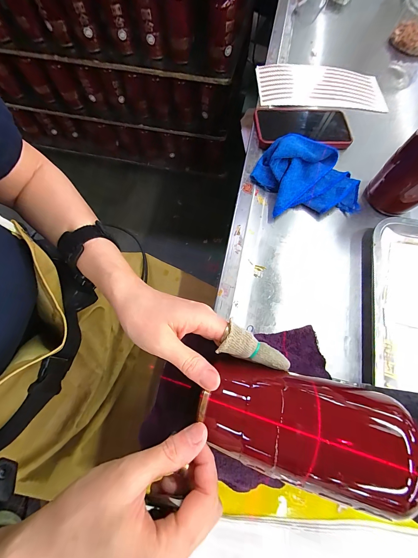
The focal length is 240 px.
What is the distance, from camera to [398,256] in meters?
0.359

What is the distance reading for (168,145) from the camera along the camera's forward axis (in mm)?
1048

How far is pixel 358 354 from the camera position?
0.318 metres

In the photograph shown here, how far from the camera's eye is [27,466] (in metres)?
0.324

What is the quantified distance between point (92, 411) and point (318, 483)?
31.1 centimetres

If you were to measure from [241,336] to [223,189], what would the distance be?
3.559ft

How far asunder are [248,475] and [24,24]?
128.9 cm

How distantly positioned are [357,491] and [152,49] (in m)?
1.087

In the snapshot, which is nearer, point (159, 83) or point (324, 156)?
point (324, 156)

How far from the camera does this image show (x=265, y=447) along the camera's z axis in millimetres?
196

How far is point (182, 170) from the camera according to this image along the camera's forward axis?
116.0 centimetres

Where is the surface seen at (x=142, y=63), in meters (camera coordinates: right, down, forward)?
(-0.217, -0.707, 0.794)

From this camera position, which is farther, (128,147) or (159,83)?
(128,147)

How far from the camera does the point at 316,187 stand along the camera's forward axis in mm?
381

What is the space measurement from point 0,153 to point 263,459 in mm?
360

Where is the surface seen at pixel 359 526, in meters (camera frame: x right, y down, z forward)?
(0.155, 0.255, 0.250)

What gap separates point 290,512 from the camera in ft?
0.827

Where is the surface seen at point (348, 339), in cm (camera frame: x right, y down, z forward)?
(18.8, 8.1, 32.5)

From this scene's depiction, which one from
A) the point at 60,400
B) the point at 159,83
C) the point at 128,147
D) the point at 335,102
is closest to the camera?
the point at 60,400

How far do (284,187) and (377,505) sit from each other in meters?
0.360

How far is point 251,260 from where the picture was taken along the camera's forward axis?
1.162 feet

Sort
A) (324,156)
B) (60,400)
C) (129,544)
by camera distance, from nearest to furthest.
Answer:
(129,544) < (60,400) < (324,156)

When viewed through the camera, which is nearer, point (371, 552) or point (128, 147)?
point (371, 552)
